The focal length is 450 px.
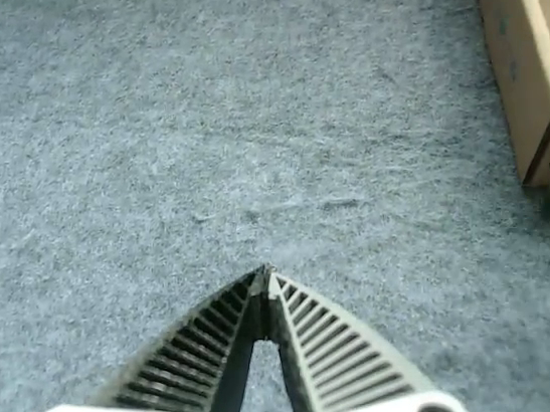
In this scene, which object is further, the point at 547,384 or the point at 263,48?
the point at 263,48

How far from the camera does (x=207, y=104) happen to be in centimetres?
24.5

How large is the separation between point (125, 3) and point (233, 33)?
93mm

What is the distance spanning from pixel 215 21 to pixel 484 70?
154 millimetres

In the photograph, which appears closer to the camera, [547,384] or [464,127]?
[547,384]

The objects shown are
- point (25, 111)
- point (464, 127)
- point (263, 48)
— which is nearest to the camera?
point (464, 127)

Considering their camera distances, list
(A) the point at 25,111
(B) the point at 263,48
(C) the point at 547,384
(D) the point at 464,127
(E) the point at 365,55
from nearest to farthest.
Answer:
(C) the point at 547,384, (D) the point at 464,127, (E) the point at 365,55, (B) the point at 263,48, (A) the point at 25,111

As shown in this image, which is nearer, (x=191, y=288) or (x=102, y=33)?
(x=191, y=288)

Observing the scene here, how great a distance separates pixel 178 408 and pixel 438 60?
19.5 cm

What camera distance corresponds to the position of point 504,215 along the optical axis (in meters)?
0.174

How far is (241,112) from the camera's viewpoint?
0.236 metres

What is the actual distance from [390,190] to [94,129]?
0.170 meters

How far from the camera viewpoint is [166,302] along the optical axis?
7.79 inches

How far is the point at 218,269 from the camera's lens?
198mm

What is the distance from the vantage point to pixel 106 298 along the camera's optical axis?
20.8 centimetres

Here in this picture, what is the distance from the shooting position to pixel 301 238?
19.4cm

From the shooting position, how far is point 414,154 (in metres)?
0.197

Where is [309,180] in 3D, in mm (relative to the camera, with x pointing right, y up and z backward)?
(16, 12, -206)

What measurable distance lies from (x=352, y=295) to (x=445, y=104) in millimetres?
98

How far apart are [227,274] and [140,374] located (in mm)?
106

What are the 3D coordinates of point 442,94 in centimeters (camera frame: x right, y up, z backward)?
(7.7, 5.1, -20.7)

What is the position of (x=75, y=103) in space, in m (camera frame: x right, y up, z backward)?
(-0.118, 0.061, -0.275)

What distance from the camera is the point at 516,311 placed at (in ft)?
0.517
